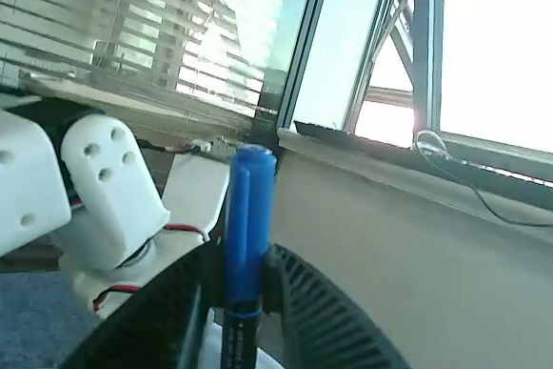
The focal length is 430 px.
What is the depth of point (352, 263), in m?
0.623
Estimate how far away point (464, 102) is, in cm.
71.6
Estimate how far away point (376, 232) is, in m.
0.595
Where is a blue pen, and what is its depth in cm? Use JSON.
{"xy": [253, 164], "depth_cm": 11.0}
